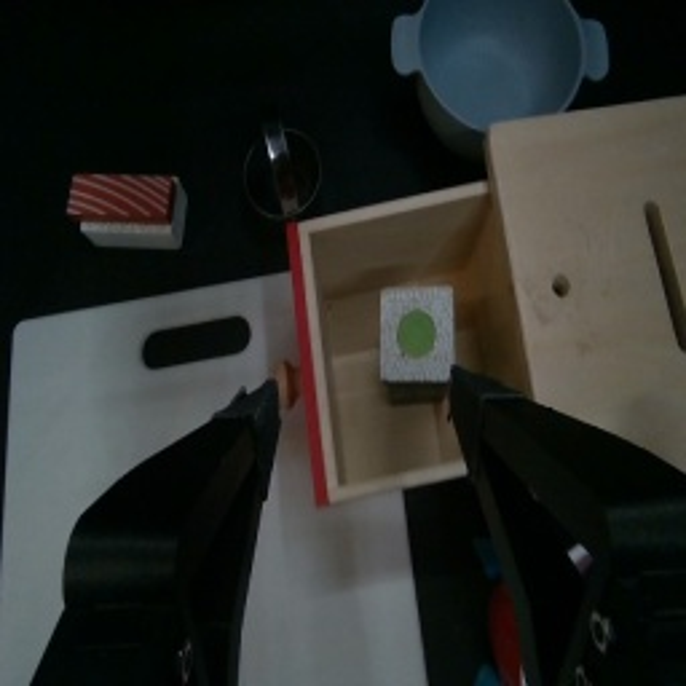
Input: Can you tell how far the blue-grey bowl @ (x=502, y=60) is from the camera (centimeters)? Round it.
Output: about 35 centimetres
Input: Kindly provide the distance between the blue-grey bowl @ (x=502, y=60) and the red-striped toy food @ (x=127, y=204). Give it in centimeters. Round it.
Output: about 31 centimetres
Input: From the image, estimate how long the red-striped toy food @ (x=127, y=204) really is. Give it in centimeters. Round it.
Output: about 8 centimetres
